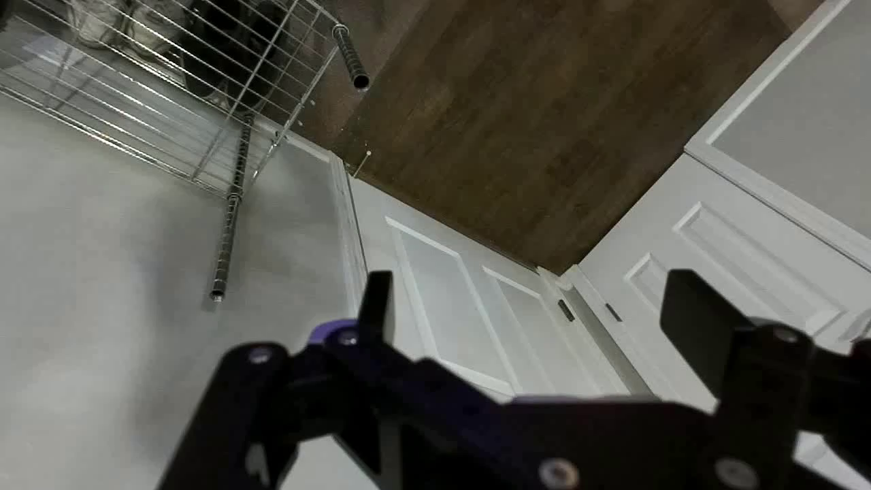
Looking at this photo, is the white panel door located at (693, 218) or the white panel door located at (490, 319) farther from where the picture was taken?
the white panel door located at (693, 218)
